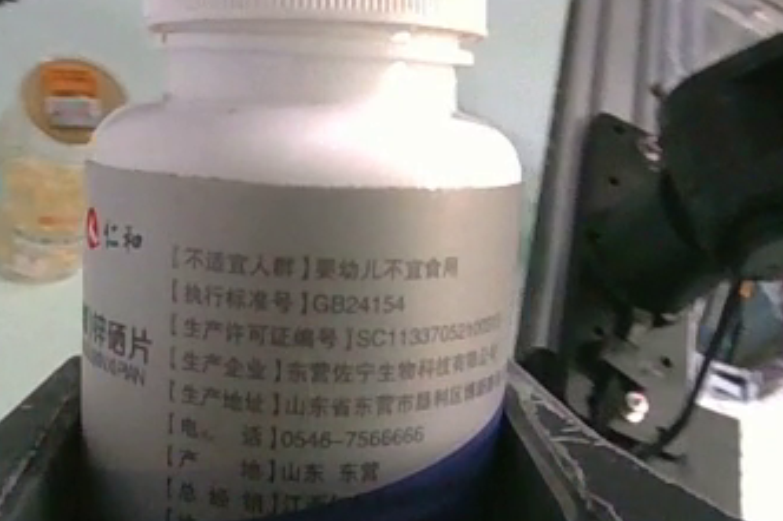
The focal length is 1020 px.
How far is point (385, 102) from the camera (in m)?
0.107
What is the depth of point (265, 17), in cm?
10.1
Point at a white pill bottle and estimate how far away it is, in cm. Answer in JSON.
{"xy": [300, 260], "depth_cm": 10.2}
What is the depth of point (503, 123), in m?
0.569
